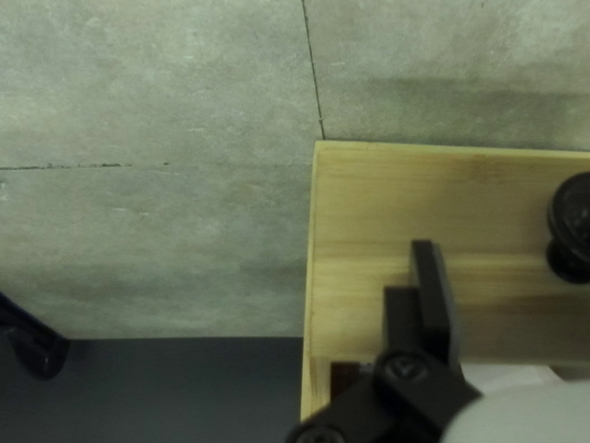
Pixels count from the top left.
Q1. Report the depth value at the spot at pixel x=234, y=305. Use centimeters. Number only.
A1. 53.9

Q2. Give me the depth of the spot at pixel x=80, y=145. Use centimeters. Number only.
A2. 34.3

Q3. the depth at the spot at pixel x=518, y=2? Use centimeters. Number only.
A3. 23.5

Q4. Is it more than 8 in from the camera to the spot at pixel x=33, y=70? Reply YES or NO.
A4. YES

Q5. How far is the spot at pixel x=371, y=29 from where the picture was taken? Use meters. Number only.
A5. 0.254

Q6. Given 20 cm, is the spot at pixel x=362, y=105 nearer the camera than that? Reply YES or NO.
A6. NO

